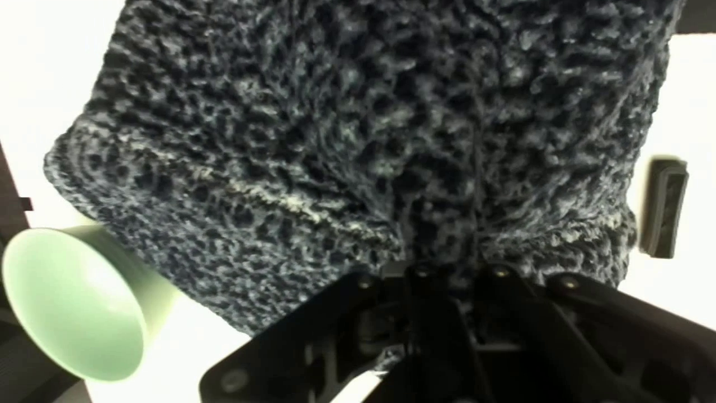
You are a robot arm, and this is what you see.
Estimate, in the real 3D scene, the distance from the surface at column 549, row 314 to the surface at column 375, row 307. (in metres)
The distance of the surface at column 549, row 314 from the surface at column 375, row 307 is about 0.05 m.

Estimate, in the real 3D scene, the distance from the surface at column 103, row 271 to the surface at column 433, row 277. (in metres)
The distance of the surface at column 103, row 271 from the surface at column 433, row 277 is about 0.44 m.

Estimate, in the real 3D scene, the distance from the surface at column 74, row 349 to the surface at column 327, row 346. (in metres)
The distance of the surface at column 74, row 349 from the surface at column 327, row 346 is about 0.47 m.

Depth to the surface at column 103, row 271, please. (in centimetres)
In camera coordinates, the surface at column 103, row 271 has a depth of 45 cm.

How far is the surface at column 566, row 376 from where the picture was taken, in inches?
The distance from the camera to the surface at column 566, row 376 is 3 in.

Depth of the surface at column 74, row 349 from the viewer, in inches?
Looking through the camera, the surface at column 74, row 349 is about 17 in away.

